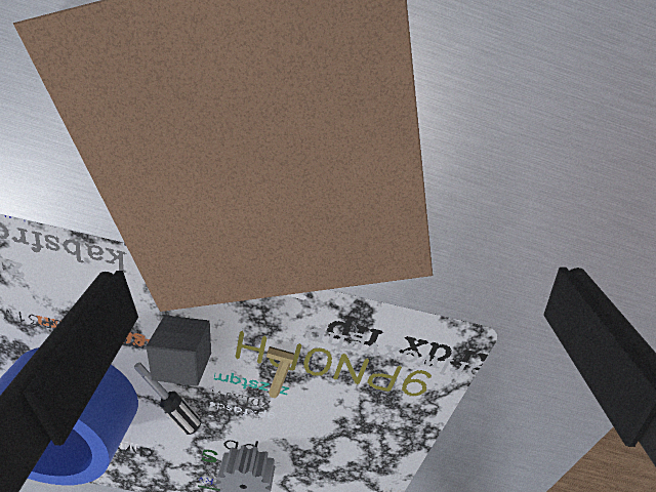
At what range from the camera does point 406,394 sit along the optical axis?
1.062ft

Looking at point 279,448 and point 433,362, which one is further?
point 279,448

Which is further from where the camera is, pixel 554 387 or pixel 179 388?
pixel 179 388

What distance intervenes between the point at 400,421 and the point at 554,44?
28.0 centimetres

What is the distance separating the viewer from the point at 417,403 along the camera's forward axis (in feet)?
1.08

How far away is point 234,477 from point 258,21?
1.122ft

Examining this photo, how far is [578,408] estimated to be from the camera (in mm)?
322

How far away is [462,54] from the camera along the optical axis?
0.20m

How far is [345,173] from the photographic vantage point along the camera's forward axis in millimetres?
211

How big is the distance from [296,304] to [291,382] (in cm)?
7.7

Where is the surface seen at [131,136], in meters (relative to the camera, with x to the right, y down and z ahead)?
(-0.097, -0.054, 0.208)

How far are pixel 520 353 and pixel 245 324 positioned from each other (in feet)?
0.64

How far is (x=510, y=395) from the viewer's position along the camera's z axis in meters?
0.32

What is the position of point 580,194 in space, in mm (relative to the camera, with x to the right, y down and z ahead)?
(141, -29, 235)

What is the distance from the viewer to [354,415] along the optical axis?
340 millimetres

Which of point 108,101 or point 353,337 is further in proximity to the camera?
point 353,337

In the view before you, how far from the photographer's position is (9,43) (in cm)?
21.1
